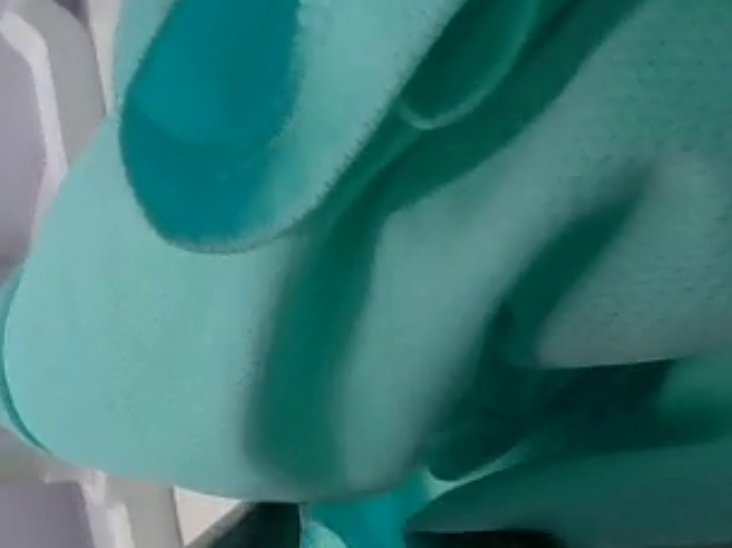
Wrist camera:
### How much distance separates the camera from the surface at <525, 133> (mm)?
Maybe 76 millimeters.

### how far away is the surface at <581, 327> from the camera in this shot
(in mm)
Roughly 84 millimeters.

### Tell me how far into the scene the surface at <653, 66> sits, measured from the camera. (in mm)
I'd estimate 70 millimeters.

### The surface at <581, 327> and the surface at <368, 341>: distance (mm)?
About 21 millimeters apart.

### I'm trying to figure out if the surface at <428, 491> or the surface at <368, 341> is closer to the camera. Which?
Pretty sure it's the surface at <368, 341>.

